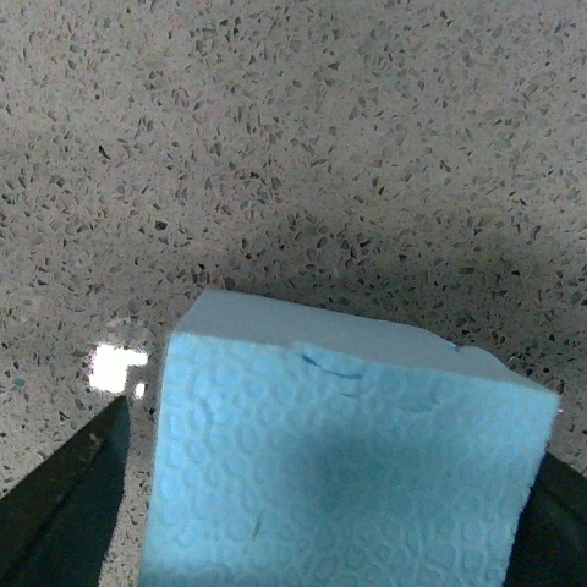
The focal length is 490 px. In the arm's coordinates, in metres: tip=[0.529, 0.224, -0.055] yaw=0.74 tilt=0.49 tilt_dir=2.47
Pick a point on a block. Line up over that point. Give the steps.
Block: at (340, 449)
Going straight down, the gripper lands at: (279, 408)
Offset right in the image ≈ 0.009 m
Offset up in the image ≈ 0.003 m
Image right, in the arm's axes = (cos(yaw), sin(yaw)) = (cos(0.74), sin(0.74)) = (0.738, 0.674)
Image up, in the arm's axes = (-sin(yaw), cos(yaw)) = (-0.674, 0.738)
Move = offset right · image right + offset up · image up = 0.009 · (0.738, 0.674) + 0.003 · (-0.674, 0.738) = (0.005, 0.008) m
New position = tip + move = (0.529, 0.224) + (0.005, 0.008) = (0.534, 0.232) m
Distance to move = √(0.005² + 0.008²) = 0.009 m
Lined up before moving (within 0.02 m)? 0.009 < 0.02, so yes
